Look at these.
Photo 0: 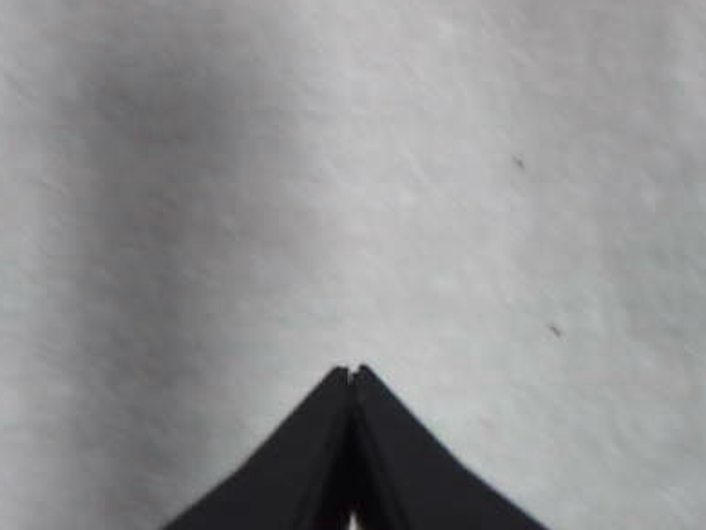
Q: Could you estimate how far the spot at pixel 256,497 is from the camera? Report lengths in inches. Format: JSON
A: {"answer_in": 3.6}
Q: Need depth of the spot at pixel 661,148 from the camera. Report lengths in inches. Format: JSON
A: {"answer_in": 14.6}
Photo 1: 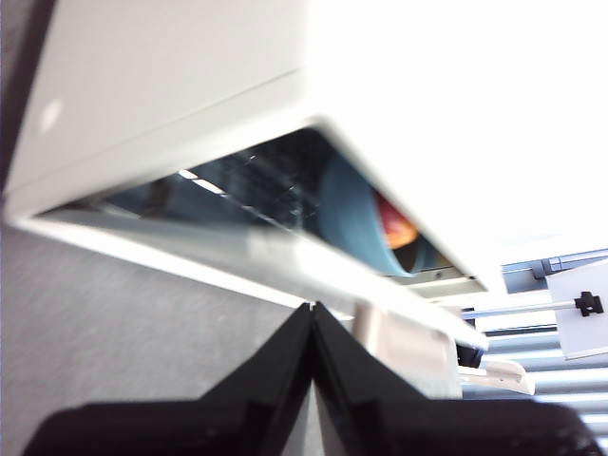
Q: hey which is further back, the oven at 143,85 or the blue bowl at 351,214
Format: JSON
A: {"answer": "blue bowl"}
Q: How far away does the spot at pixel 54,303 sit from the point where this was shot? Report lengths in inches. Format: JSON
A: {"answer_in": 9.8}
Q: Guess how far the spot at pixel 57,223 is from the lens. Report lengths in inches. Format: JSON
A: {"answer_in": 8.6}
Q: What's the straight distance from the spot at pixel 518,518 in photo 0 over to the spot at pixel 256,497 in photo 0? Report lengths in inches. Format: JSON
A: {"answer_in": 1.1}
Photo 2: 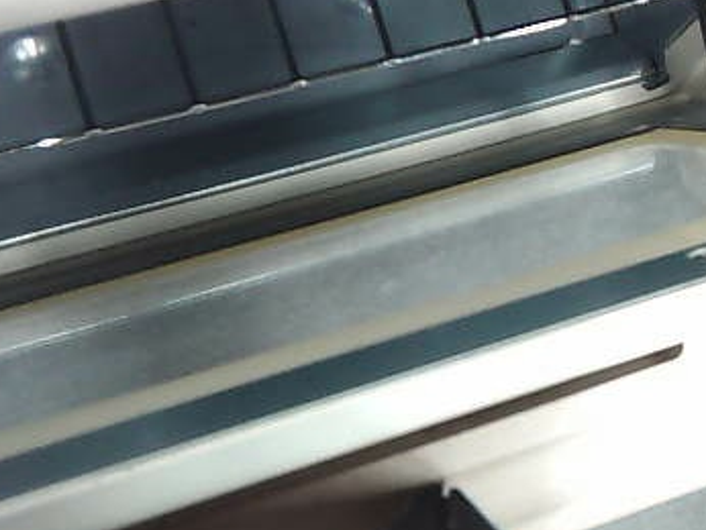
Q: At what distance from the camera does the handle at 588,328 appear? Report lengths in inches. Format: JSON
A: {"answer_in": 4.6}
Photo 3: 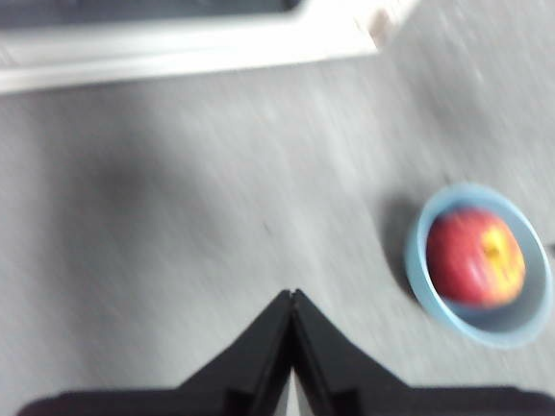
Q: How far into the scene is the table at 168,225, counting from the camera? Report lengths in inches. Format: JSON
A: {"answer_in": 13.3}
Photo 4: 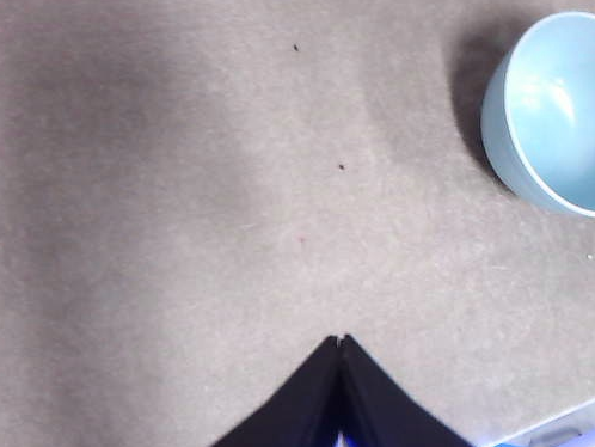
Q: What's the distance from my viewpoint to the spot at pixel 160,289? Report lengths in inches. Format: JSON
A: {"answer_in": 10.9}
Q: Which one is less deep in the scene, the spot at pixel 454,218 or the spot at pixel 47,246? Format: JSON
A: {"answer": "spot at pixel 47,246"}
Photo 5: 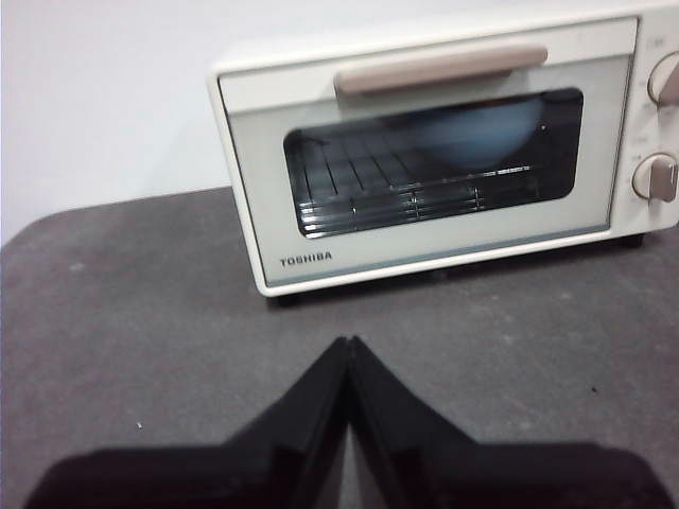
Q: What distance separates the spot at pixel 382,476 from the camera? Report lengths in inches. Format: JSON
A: {"answer_in": 3.1}
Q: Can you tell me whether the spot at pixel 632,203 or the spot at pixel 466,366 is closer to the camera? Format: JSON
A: {"answer": "spot at pixel 466,366"}
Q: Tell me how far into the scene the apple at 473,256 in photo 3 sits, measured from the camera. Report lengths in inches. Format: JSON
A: {"answer_in": 13.1}
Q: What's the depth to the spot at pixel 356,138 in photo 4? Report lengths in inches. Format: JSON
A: {"answer_in": 12.6}
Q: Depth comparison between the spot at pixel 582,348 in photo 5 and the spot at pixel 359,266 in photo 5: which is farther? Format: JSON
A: {"answer": "spot at pixel 359,266 in photo 5"}
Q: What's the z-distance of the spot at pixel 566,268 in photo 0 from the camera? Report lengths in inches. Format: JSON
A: {"answer_in": 13.6}
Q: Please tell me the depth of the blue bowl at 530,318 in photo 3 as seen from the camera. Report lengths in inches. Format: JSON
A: {"answer_in": 13.2}
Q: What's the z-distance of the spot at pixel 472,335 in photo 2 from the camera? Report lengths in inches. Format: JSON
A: {"answer_in": 4.8}
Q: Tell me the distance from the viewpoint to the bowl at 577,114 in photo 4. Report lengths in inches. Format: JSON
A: {"answer_in": 13.8}
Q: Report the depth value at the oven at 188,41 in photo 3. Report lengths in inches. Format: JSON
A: {"answer_in": 13.0}
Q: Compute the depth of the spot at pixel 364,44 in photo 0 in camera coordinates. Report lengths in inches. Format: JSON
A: {"answer_in": 13.4}
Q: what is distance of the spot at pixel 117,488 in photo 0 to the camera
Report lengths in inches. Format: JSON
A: {"answer_in": 11.2}
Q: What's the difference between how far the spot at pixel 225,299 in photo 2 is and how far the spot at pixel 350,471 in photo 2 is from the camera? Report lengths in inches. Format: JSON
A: {"answer_in": 2.4}
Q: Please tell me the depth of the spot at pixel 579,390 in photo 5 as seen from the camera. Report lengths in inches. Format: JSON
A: {"answer_in": 11.8}
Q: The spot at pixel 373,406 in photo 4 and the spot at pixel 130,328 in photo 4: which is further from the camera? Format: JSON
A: {"answer": "spot at pixel 130,328 in photo 4"}
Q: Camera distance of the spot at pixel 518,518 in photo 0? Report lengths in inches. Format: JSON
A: {"answer_in": 3.4}
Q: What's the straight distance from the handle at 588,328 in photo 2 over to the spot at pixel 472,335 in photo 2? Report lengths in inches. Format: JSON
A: {"answer_in": 0.6}
